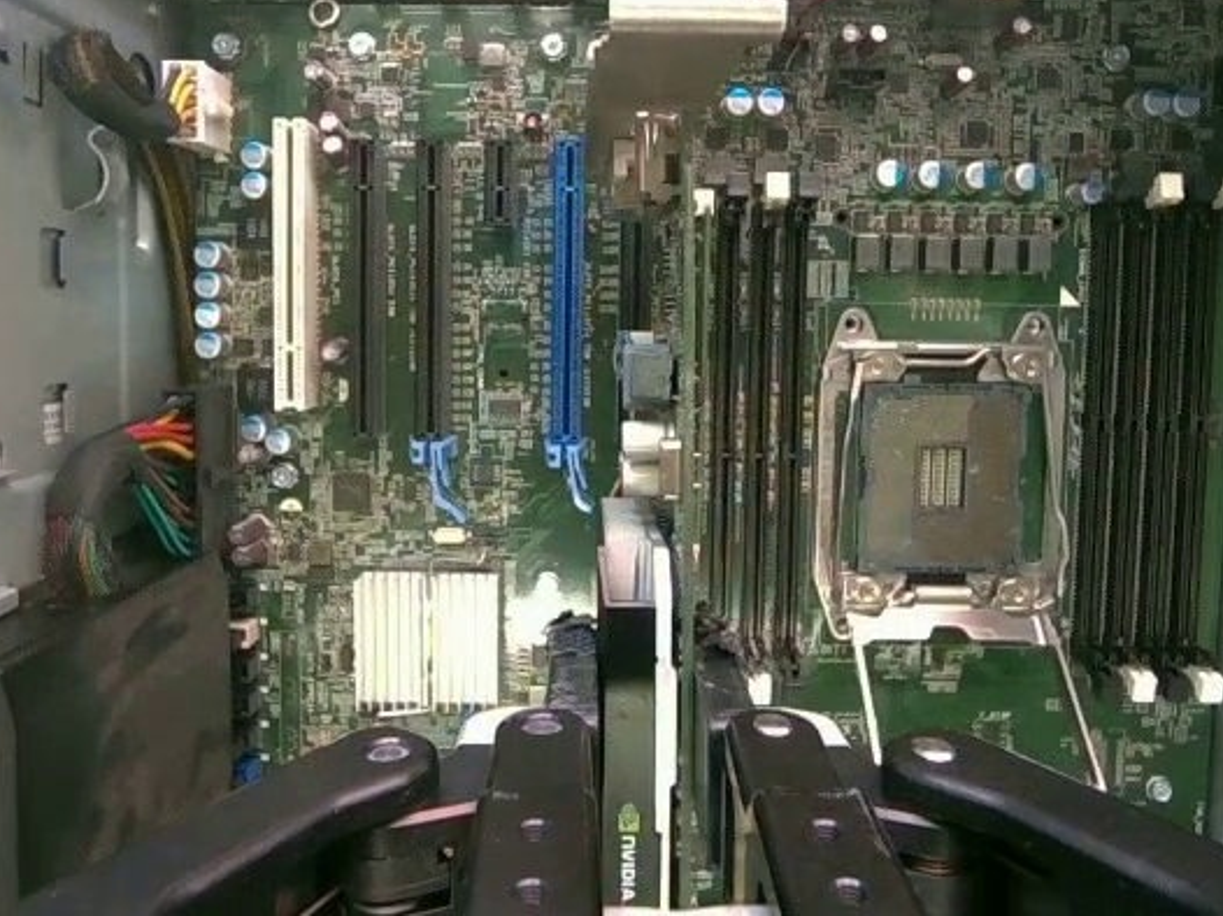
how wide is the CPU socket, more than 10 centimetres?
No.
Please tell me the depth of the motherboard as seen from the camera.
Roughly 27.6 centimetres.
